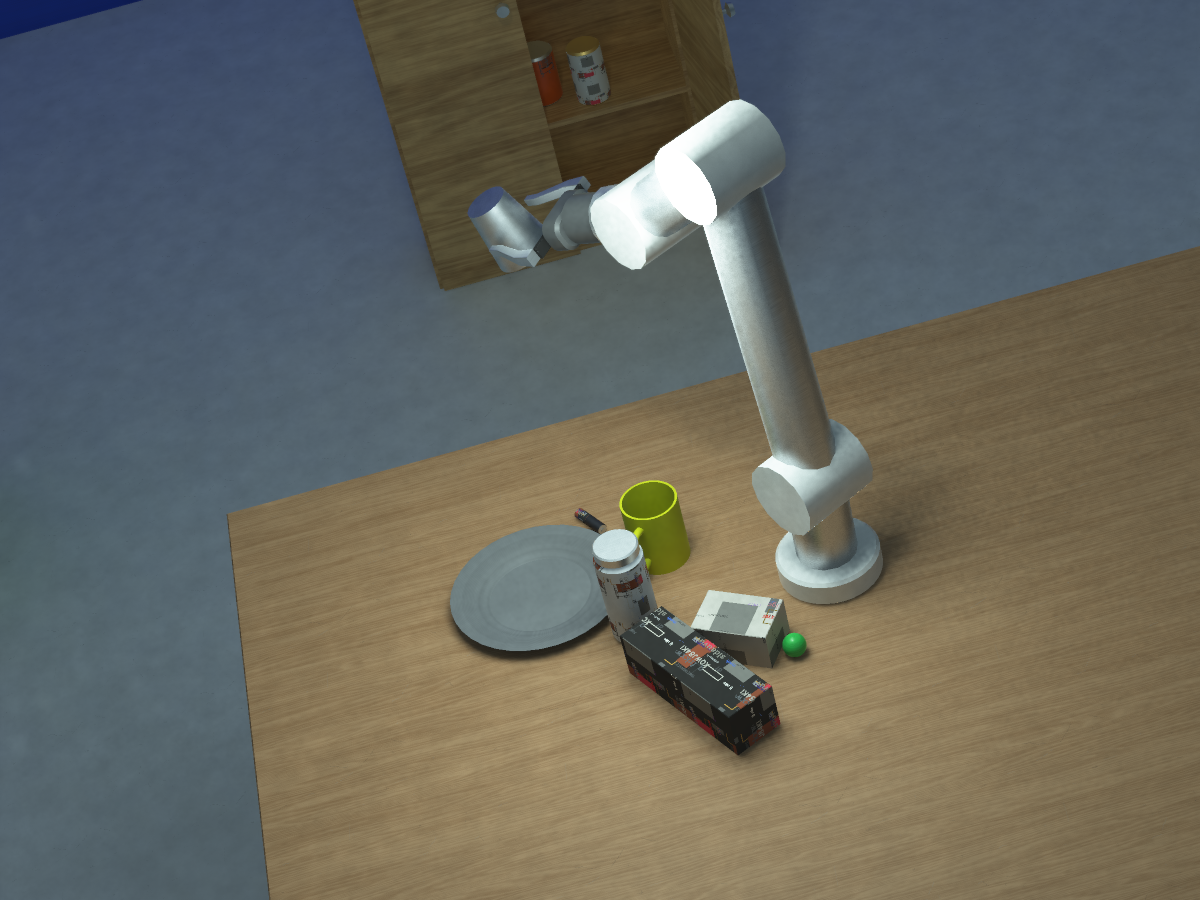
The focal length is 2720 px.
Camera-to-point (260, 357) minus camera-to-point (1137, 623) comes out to 2.19 metres.
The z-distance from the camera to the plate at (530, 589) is 3.43 metres.
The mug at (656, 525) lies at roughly 3.35 metres from the camera.
